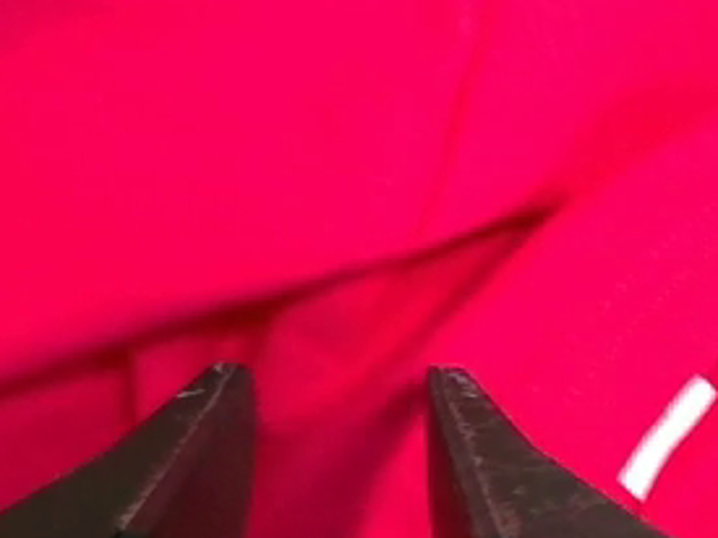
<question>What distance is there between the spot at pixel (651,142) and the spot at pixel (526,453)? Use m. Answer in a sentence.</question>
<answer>The actual distance between the spot at pixel (651,142) and the spot at pixel (526,453) is close to 0.085 meters.</answer>
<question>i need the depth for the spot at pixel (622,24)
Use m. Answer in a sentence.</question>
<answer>Seen from the camera, the spot at pixel (622,24) lies at a depth of 0.171 meters.</answer>
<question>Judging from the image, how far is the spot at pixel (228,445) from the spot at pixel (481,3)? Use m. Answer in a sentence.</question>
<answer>The real-world distance between the spot at pixel (228,445) and the spot at pixel (481,3) is approximately 0.081 meters.</answer>
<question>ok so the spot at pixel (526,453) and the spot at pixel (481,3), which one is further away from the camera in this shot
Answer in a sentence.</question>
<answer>Of the spot at pixel (526,453) and the spot at pixel (481,3), the one farther from the camera is the spot at pixel (481,3).</answer>
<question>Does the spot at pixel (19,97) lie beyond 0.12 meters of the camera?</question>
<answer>yes</answer>
